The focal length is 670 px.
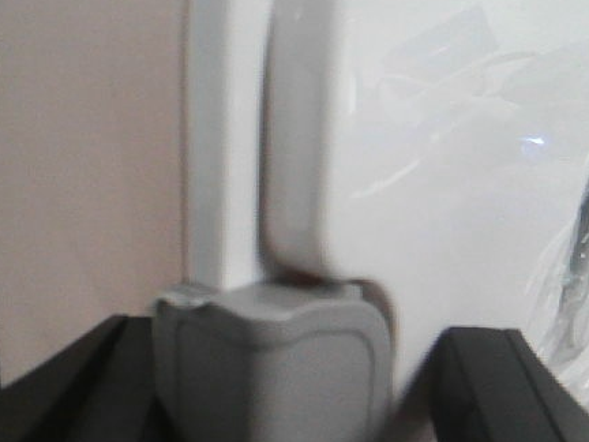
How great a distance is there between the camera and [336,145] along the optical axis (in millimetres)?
87

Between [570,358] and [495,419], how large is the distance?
12.7 cm

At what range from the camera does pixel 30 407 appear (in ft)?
0.264

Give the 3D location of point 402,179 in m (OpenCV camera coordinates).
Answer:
(0.016, -0.006, 0.099)

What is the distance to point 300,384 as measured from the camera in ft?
0.288

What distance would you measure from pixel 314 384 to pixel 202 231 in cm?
2.5

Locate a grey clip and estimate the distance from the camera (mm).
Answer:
[263,404], 85 mm

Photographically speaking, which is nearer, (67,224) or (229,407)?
(229,407)

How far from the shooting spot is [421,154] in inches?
3.98

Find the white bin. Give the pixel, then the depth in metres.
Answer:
[75, 128], 0.103 metres

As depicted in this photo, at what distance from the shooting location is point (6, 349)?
148 mm

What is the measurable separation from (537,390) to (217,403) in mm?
44

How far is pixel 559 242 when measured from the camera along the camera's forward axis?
0.157 meters

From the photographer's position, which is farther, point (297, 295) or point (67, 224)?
point (67, 224)

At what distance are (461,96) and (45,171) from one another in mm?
68

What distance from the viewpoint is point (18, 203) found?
122 millimetres

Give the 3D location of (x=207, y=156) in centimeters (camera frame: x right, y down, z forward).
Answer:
(-1.1, -0.8, 8.7)

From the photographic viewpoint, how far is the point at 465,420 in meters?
0.094
